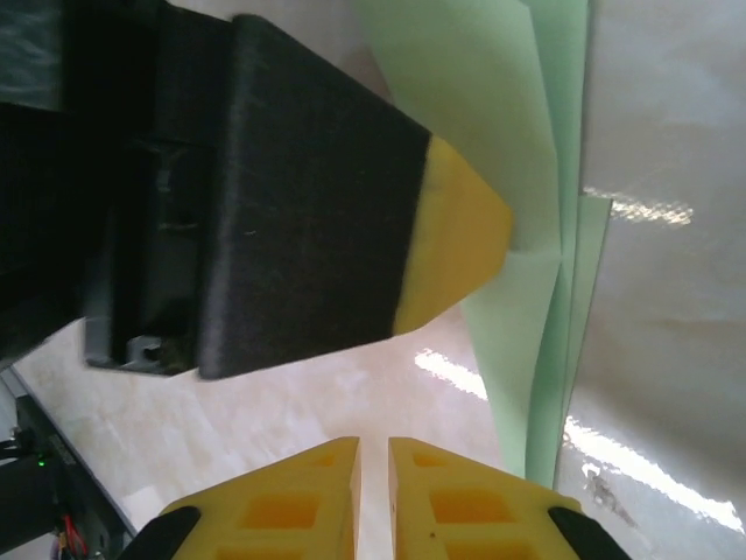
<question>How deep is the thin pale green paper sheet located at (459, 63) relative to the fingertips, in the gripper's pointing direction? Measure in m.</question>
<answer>0.062</answer>
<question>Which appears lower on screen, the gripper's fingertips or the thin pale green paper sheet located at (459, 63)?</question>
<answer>the gripper's fingertips</answer>
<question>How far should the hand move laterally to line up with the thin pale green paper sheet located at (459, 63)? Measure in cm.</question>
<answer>right 2.2</answer>
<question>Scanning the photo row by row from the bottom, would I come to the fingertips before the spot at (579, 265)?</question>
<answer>yes</answer>
